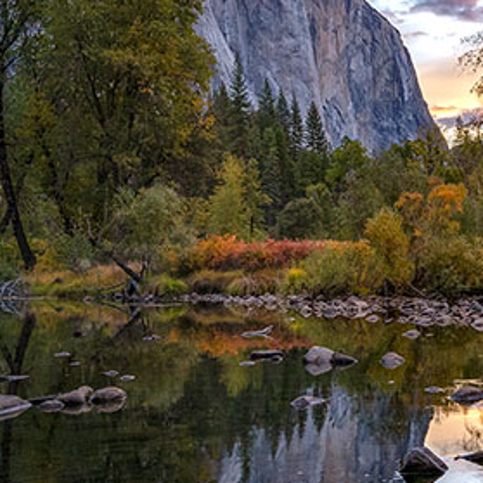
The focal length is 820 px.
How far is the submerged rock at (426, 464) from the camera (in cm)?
653.7
